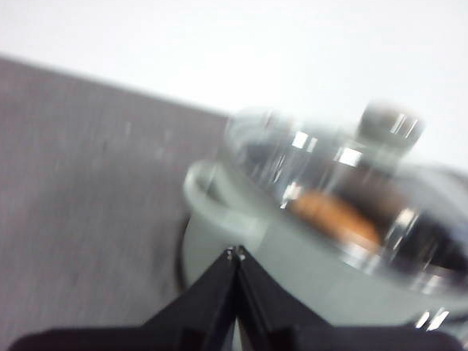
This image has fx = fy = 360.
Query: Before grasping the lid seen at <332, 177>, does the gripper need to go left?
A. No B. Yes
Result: A
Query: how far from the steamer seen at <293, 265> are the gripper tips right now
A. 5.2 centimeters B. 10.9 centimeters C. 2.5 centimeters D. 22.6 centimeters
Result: B
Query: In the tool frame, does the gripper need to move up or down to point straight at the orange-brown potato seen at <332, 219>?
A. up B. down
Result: B
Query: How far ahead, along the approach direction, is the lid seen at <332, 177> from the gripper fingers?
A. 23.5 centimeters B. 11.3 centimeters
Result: A
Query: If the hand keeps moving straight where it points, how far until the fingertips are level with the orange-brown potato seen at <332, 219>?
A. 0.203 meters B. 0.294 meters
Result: A
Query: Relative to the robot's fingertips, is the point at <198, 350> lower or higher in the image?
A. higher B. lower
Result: B
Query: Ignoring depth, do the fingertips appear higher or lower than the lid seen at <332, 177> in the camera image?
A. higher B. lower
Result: B
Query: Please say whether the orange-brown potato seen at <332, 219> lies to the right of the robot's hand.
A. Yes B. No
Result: A
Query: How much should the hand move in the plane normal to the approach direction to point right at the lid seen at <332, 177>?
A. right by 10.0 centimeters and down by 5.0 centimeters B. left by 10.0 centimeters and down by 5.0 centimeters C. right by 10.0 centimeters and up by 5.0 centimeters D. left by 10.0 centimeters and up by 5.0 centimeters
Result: A
